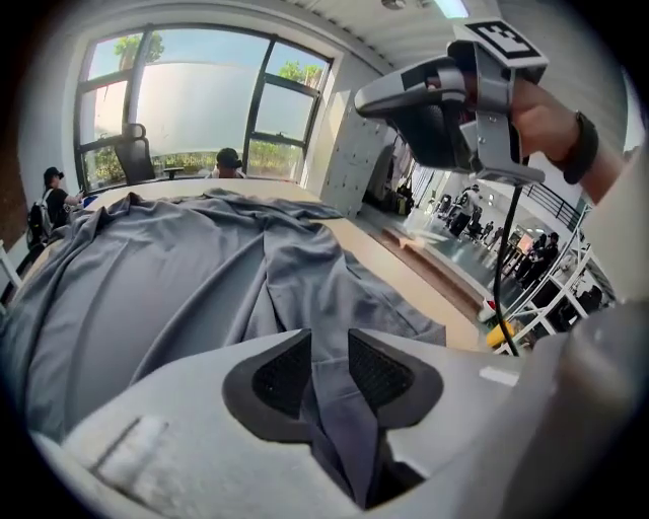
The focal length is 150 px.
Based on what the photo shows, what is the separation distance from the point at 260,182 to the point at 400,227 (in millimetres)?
2373

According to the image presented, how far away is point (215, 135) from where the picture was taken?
4.642 ft

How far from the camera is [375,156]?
206.7 cm

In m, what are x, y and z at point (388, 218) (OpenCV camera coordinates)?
(1.112, -0.672, 2.590)

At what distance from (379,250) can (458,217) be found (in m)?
4.738

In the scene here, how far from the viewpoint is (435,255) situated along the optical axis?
2006 mm

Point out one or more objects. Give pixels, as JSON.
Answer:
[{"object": "shirt", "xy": [295, 265]}]

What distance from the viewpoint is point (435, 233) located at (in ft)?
9.507

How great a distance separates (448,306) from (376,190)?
294.0 centimetres

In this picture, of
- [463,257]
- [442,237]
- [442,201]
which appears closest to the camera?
[463,257]

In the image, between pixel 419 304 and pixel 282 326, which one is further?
pixel 419 304

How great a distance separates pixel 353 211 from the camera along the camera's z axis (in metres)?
2.576

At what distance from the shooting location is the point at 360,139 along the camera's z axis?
174.9 cm

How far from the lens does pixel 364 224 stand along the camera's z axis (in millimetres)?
2724

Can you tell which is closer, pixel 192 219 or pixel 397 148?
pixel 192 219

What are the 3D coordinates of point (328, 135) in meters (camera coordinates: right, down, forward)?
(0.017, -1.571, 1.690)

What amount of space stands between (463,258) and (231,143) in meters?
4.013

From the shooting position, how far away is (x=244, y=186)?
0.591 m
